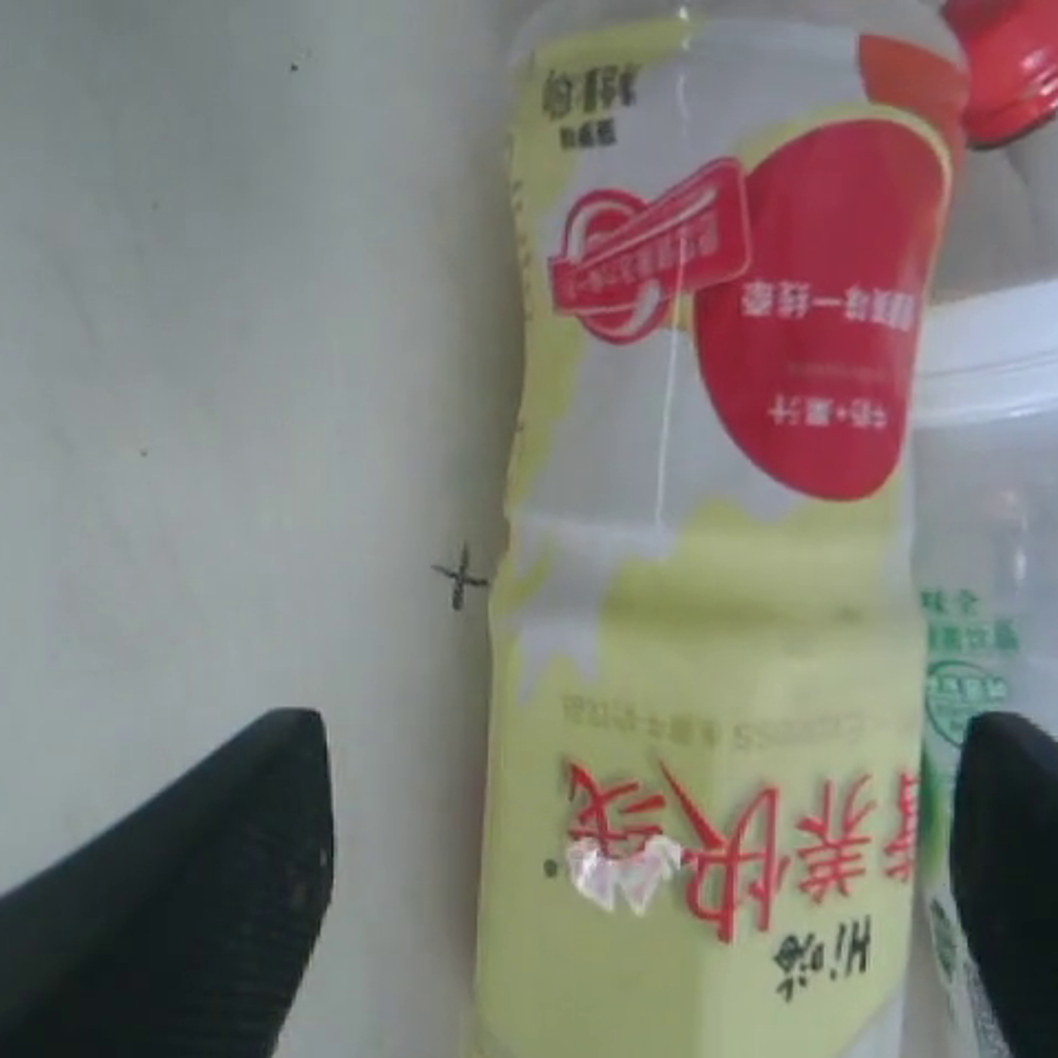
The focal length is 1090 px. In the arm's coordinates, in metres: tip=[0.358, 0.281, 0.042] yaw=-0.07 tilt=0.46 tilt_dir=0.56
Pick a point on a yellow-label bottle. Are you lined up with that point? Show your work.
Yellow-label bottle: pixel (712, 665)
Spot straight below the gripper: (647, 785)
Offset right in the image ~ 0.007 m
Offset up in the image ~ 0.014 m
Image right, in the arm's axes = (cos(yaw), sin(yaw)) = (cos(-0.07), sin(-0.07)) = (0.998, -0.070)
Image up, in the arm's axes = (-sin(yaw), cos(yaw)) = (0.070, 0.998)
Move = offset right * image right + offset up * image up = 0.007 * (0.998, -0.070) + 0.014 * (0.070, 0.998) = (0.008, 0.013) m
Target = tip + move = (0.358, 0.281) + (0.008, 0.013) = (0.366, 0.294) m
Distance to move = sqrt(0.008**2 + 0.013**2) = 0.015 m
Lined up (within 0.02 m)? 0.015 < 0.02, so yes
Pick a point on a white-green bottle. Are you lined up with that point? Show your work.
White-green bottle: pixel (1043, 665)
Spot straight below the gripper: (647, 785)
Offset right in the image ~ 0.061 m
Offset up in the image ~ 0.007 m
Image right, in the arm's axes = (cos(yaw), sin(yaw)) = (cos(-0.07), sin(-0.07)) = (0.998, -0.070)
Image up, in the arm's axes = (-sin(yaw), cos(yaw)) = (0.070, 0.998)
Move = offset right * image right + offset up * image up = 0.061 * (0.998, -0.070) + 0.007 * (0.070, 0.998) = (0.061, 0.003) m
Target = tip + move = (0.358, 0.281) + (0.061, 0.003) = (0.419, 0.284) m
Distance to move = sqrt(0.061**2 + 0.003**2) = 0.061 m
Lined up (within 0.02 m)? 0.061 >= 0.02, so no
